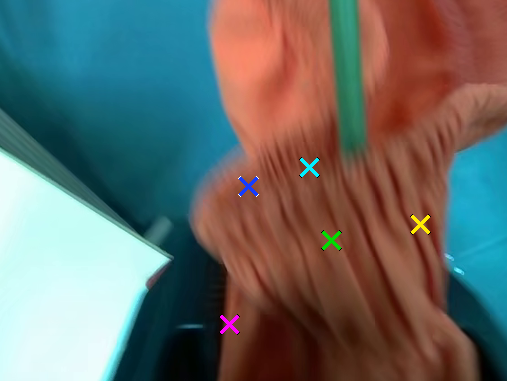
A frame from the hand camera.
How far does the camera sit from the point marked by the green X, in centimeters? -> about 5.9 cm
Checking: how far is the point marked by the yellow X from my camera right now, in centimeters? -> about 6.0 cm
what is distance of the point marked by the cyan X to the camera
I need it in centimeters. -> about 6.2 cm
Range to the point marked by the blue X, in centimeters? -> about 6.5 cm
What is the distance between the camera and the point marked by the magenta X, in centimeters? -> about 6.2 cm
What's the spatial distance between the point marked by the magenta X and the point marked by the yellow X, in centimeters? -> about 3.7 cm
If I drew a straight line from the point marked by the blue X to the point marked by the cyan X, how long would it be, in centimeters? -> about 1.1 cm
